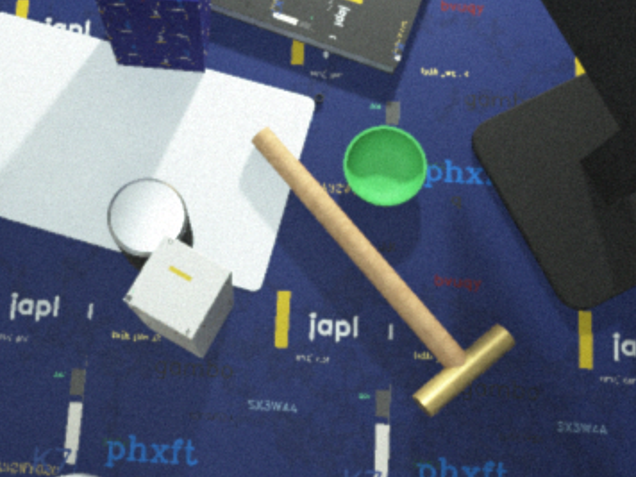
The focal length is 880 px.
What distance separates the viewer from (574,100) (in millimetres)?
953

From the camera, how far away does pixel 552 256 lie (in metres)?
0.915

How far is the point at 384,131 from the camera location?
919 mm

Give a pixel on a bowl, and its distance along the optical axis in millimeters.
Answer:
(384,165), 927 millimeters

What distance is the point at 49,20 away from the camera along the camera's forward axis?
93.5 centimetres

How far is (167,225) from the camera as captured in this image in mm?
784
